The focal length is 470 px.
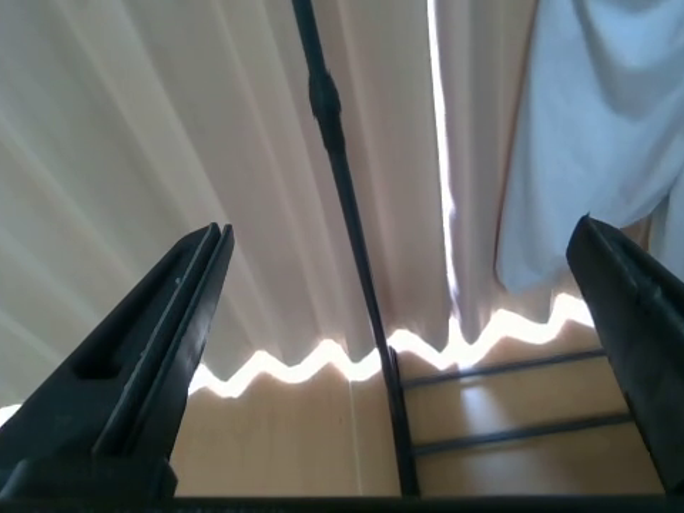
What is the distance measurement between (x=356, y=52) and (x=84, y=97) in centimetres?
36.7

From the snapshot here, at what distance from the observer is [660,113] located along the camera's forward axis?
0.515m

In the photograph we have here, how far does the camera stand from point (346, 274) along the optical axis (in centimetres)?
92.2

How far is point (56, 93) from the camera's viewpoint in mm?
631

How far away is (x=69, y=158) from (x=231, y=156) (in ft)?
0.777

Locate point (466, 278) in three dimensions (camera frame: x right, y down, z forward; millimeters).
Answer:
(247, 43, 910)

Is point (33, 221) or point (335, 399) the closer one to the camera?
point (33, 221)

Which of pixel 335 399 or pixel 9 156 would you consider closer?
pixel 9 156

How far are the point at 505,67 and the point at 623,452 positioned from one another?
2.643 ft

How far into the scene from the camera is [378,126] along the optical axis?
27.12 inches

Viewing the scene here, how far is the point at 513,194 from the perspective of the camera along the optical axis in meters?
0.701

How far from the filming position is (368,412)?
1090 millimetres

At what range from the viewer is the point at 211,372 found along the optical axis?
1182 mm

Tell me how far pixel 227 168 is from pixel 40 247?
1.230ft

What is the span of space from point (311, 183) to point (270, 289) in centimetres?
28.0

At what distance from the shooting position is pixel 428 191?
30.39 inches

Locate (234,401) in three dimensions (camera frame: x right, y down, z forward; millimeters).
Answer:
(-271, 365, 1188)

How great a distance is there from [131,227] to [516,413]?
2.842 feet

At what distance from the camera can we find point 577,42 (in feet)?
1.682

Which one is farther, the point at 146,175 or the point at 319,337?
the point at 319,337

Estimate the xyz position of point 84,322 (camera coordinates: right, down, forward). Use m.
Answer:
(-0.530, 0.137, 0.984)
